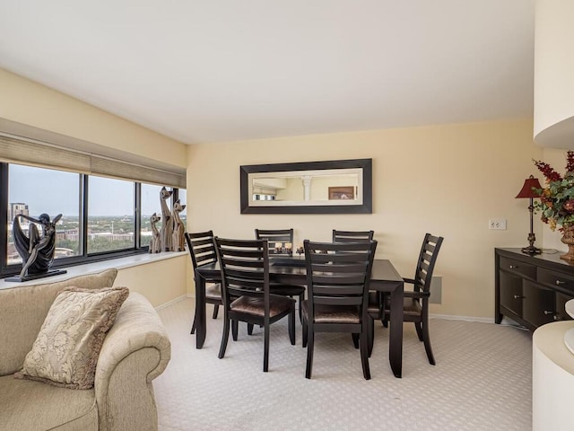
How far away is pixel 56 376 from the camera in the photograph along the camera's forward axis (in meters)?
1.30

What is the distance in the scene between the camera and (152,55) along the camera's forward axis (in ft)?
6.28

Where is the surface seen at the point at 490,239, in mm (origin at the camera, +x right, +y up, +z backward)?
(2340, -274, -3312)

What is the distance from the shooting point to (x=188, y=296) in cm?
427

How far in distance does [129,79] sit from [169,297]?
2.77m

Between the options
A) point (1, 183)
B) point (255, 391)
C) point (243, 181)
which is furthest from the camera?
point (243, 181)

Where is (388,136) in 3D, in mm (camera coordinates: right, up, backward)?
(1265, 986, -3574)

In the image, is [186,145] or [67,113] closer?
[67,113]

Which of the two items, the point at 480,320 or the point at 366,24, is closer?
the point at 366,24

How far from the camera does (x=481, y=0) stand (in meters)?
1.42

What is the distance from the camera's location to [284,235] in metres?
3.69

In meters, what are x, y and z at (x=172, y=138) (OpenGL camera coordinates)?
(-1.59, 1.07, -4.01)

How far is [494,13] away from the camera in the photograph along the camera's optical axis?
4.96ft

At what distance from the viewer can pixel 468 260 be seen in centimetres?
336

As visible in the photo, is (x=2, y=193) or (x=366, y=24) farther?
(x=2, y=193)

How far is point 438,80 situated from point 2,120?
11.0 feet

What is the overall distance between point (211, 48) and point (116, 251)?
301cm

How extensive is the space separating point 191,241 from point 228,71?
1581 millimetres

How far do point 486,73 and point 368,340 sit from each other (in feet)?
7.58

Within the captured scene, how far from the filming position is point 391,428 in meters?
1.66

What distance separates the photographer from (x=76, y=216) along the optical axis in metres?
3.21

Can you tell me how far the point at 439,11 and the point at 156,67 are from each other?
1833 mm

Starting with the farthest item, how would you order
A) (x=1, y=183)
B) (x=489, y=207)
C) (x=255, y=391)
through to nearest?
(x=489, y=207)
(x=1, y=183)
(x=255, y=391)
